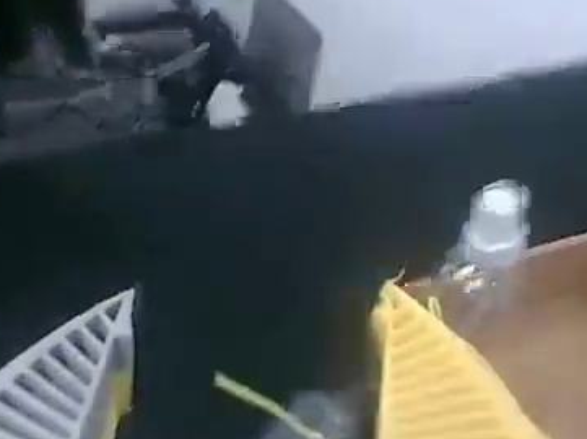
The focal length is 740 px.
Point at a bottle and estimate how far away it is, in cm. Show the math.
Pixel: (475, 278)
Edge pixels: (458, 244), (516, 272)
Size in pixels = sqrt((516 - 458)^2 + (272 - 244)^2) = 64 px
Physical size ≈ 2.8 cm
Distance = focal length * physical size / size in pixels = 740 * 2.8 / 64 = 32.4 cm
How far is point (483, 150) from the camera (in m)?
0.578
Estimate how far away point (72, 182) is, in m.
0.508
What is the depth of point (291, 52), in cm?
147.7
